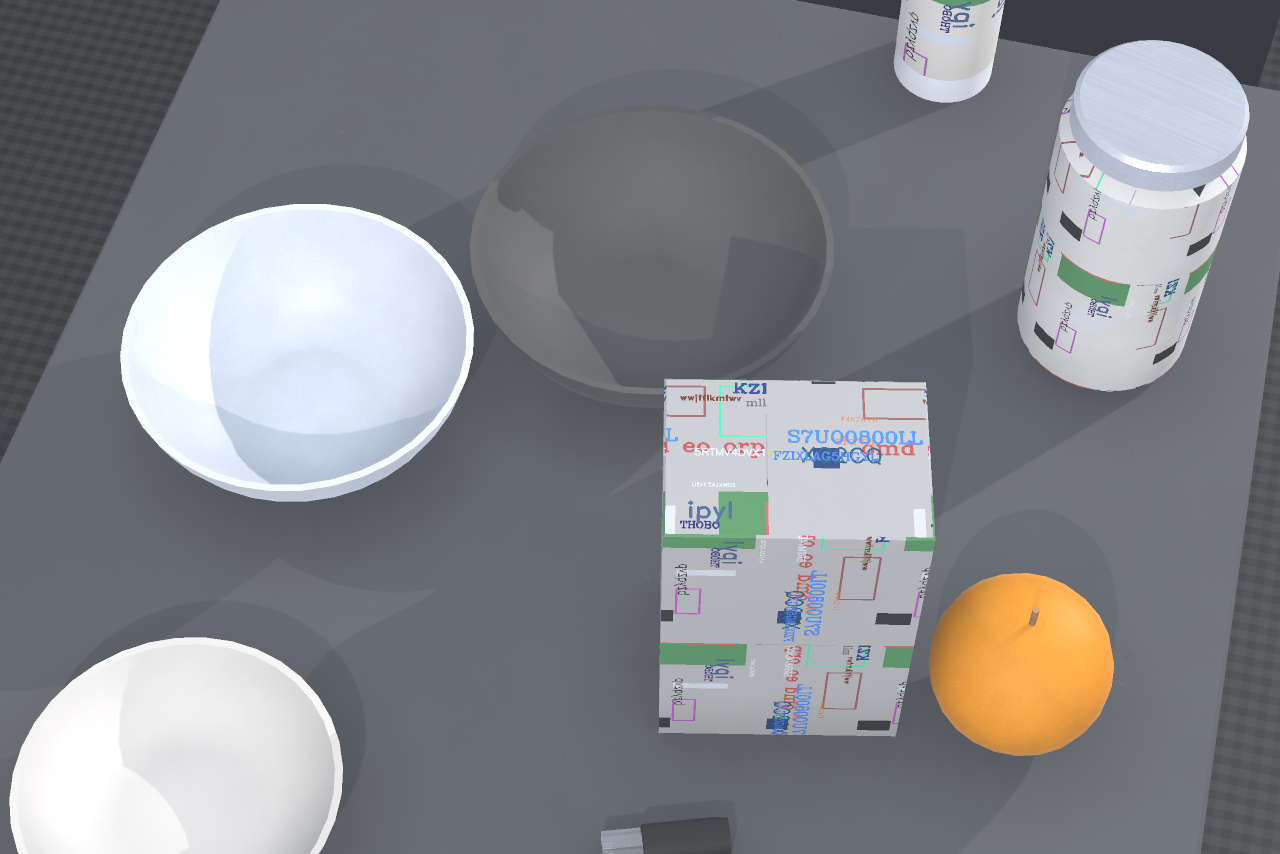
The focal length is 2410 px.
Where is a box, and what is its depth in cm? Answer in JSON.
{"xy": [792, 554], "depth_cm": 81.7}
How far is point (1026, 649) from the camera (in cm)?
88.2
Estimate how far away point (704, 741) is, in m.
0.93
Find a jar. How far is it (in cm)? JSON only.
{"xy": [1132, 213], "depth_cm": 91.6}
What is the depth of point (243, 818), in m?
0.91
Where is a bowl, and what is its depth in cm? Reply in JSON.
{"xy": [297, 351], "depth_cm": 102.6}
